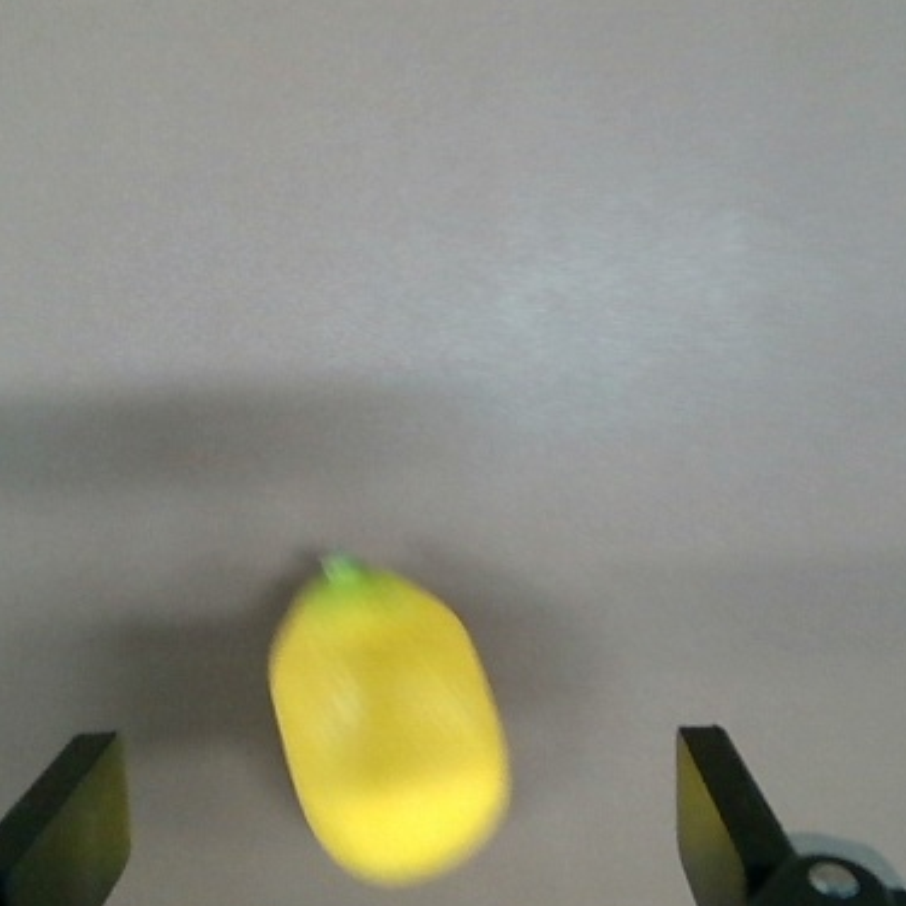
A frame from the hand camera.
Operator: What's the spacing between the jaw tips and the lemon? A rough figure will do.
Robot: Something like 6 cm.
